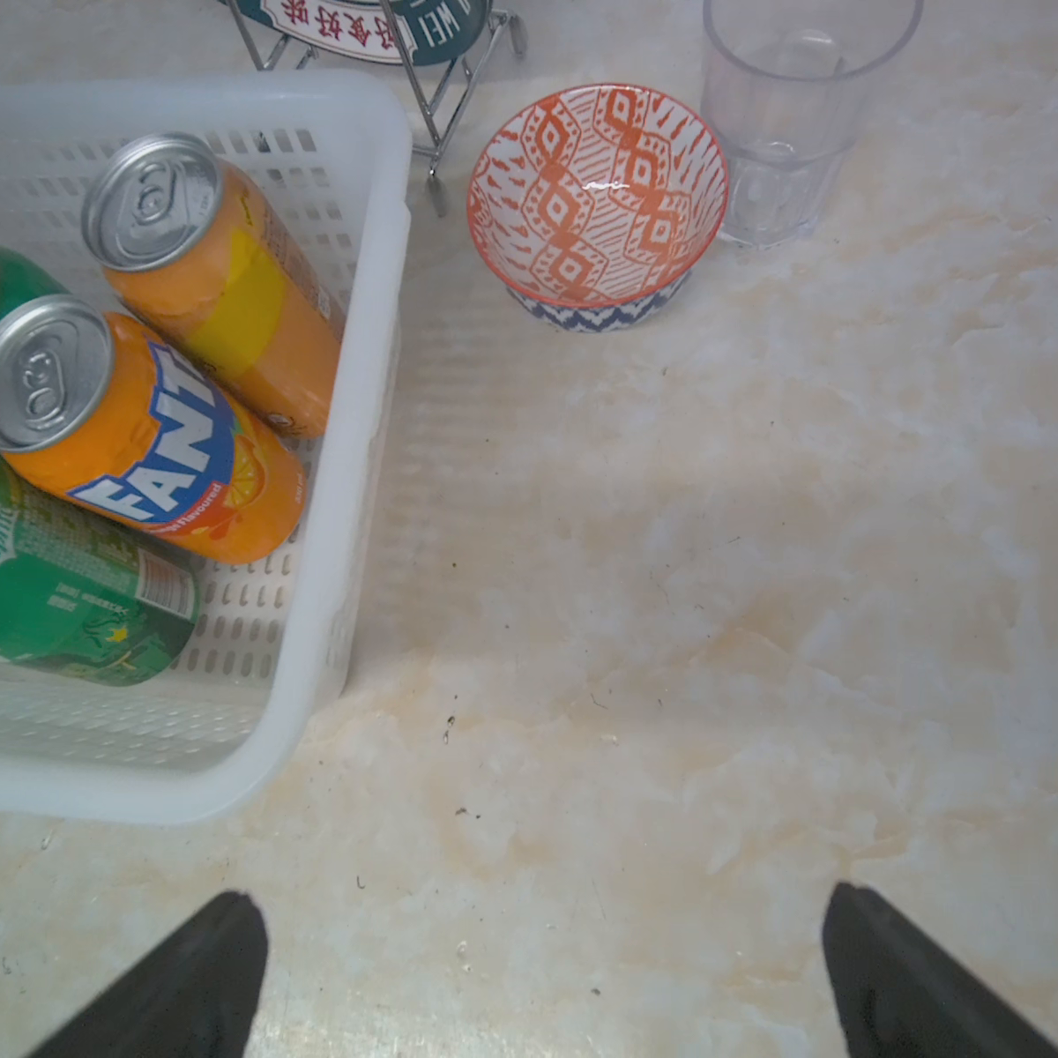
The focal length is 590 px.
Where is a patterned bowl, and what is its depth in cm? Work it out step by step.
Pixel: (601, 174)
Endpoints: (497, 134), (690, 265)
Apparent size = √((690 - 497)² + (265 - 134)²) = 233 px
Real size ≈ 10.9 cm
Depth = focal length · real size / apparent size = 590 · 10.9 / 233 = 27.6 cm
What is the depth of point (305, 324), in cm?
24.7
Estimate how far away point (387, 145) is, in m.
0.22
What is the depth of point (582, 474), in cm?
28.7
